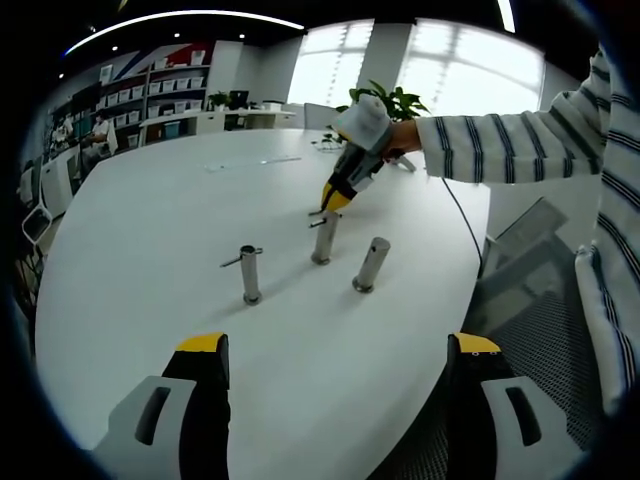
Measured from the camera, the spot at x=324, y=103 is 2922 mm away.
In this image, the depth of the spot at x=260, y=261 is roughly 240 mm.
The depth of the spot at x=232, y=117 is 2893 mm.
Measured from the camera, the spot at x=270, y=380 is 137 mm away.
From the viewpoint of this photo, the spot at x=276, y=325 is 180 mm away.
